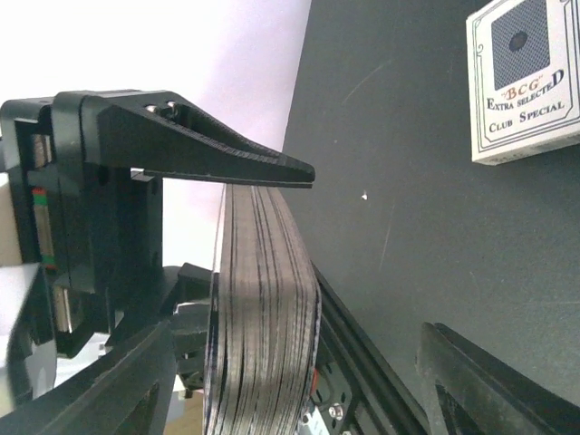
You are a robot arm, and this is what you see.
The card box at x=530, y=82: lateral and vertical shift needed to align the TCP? 11.5 centimetres to the right, 5.7 centimetres up
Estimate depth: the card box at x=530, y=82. about 17.2 centimetres
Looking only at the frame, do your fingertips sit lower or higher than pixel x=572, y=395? higher
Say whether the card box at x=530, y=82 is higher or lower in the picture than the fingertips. higher
